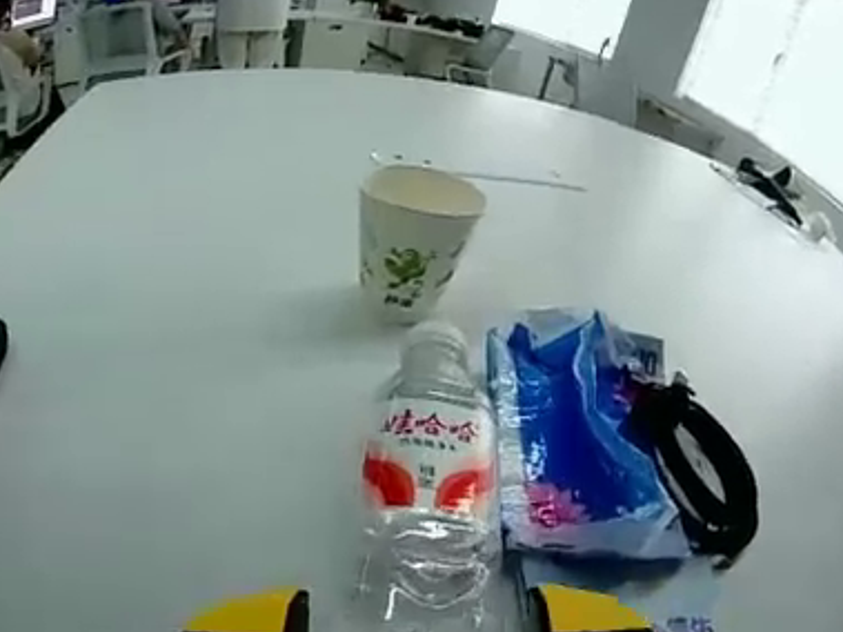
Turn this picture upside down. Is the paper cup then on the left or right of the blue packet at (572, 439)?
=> right
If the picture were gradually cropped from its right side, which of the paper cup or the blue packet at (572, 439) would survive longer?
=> the paper cup
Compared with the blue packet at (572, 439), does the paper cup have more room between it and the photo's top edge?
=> no
